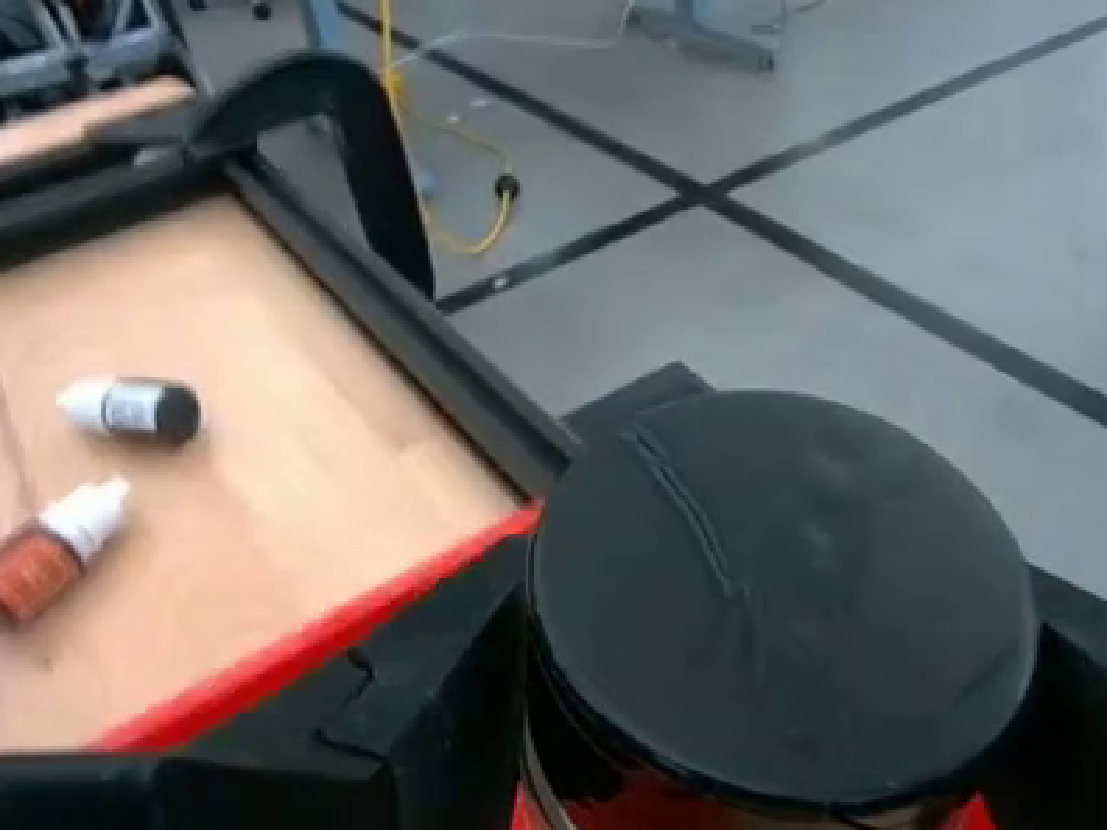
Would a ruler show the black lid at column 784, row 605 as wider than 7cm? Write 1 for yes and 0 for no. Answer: 0
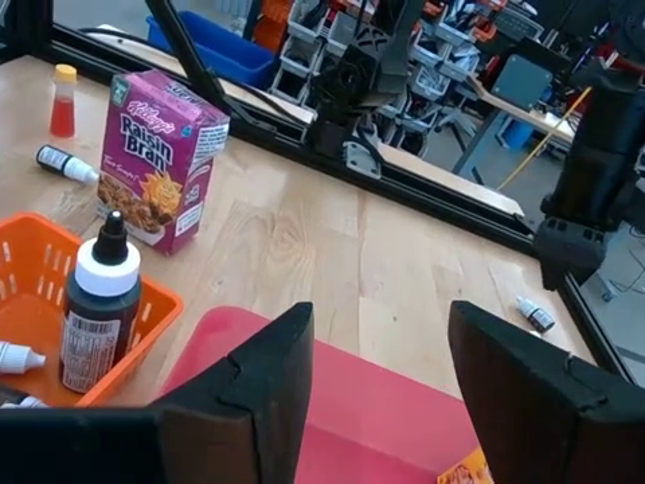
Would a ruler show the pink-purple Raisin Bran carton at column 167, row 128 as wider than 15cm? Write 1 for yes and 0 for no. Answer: 0
